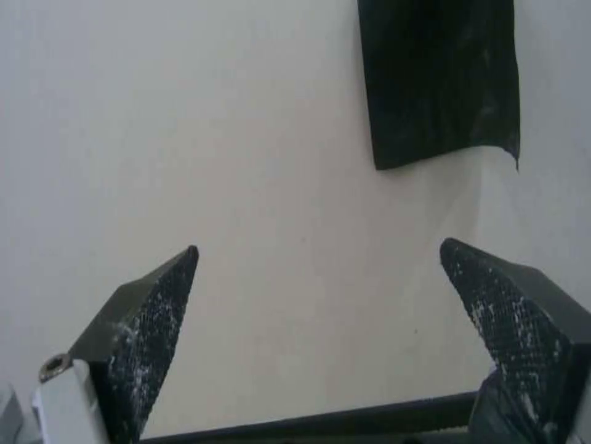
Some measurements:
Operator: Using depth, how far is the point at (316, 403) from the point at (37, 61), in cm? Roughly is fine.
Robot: ~65 cm
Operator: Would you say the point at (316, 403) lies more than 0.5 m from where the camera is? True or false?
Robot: true
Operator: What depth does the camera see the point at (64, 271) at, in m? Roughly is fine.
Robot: 0.54 m or so.
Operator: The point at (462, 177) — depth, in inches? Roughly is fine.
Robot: 20 in.
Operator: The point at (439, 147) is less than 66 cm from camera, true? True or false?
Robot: true
